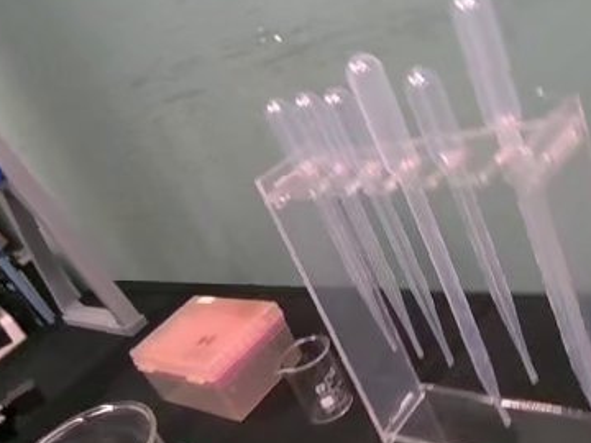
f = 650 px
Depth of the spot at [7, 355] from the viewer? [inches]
~33.2 inches
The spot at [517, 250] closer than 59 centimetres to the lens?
No
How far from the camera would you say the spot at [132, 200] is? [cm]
~138.0 centimetres
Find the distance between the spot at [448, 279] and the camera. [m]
~0.296 metres
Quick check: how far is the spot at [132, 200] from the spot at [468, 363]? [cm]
~106.4 centimetres
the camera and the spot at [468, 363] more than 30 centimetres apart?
Yes
